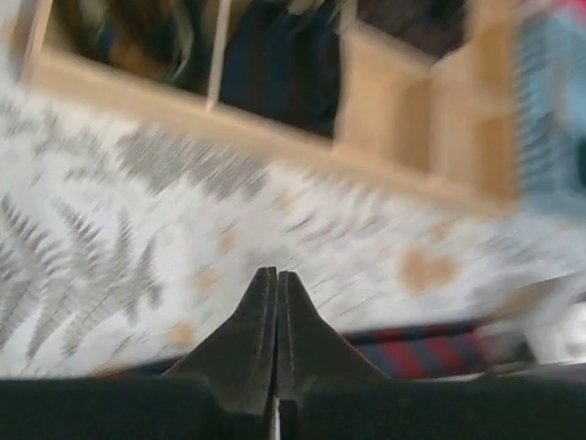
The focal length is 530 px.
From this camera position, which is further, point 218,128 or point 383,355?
point 383,355

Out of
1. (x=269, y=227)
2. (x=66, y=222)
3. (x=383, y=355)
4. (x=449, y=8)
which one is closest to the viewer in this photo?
(x=66, y=222)

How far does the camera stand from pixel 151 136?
1.259ft

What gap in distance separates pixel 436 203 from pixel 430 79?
117 mm

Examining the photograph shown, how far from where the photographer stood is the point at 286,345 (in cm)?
9.3

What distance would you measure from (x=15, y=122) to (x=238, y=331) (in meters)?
0.299

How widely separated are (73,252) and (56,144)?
0.072 metres

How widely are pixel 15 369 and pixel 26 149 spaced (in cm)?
13.6

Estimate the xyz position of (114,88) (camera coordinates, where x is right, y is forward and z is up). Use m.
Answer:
(-0.110, 0.326, 0.081)

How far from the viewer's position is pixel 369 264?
1.574ft

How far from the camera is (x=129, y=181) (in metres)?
0.370

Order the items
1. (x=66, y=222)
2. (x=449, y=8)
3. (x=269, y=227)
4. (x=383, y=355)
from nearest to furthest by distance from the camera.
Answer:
(x=66, y=222) → (x=269, y=227) → (x=383, y=355) → (x=449, y=8)

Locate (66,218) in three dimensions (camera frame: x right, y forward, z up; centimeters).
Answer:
(-14.7, 34.2, 0.1)

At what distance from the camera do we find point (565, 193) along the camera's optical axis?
0.533 meters

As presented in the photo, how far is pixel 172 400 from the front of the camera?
3.3cm

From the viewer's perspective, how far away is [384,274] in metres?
0.488

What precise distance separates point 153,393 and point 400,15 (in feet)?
1.597

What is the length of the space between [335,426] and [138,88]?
1.059 ft

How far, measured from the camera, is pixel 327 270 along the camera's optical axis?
453mm

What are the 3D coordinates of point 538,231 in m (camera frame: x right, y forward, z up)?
(0.291, 0.634, -0.013)

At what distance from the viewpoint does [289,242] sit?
43.6cm

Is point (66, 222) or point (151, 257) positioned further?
point (151, 257)
